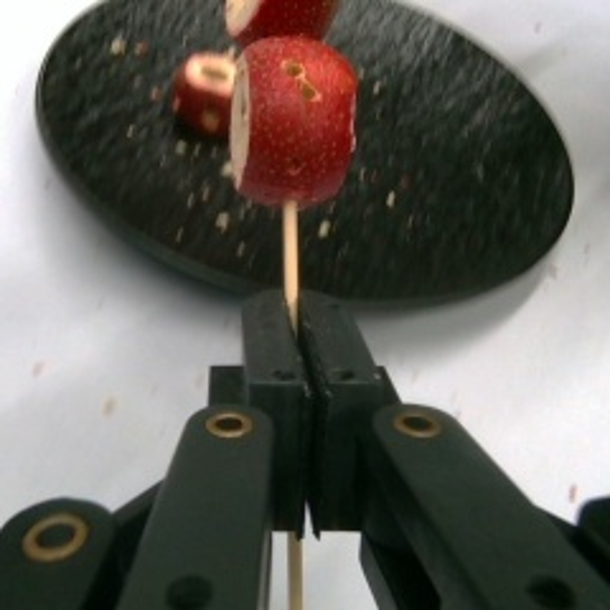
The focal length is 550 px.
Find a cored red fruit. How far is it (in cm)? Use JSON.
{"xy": [296, 82], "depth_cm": 8.2}
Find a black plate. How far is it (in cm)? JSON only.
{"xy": [448, 212], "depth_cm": 20.3}
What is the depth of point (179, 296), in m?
0.18
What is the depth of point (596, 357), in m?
0.19
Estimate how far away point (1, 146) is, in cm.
21.1
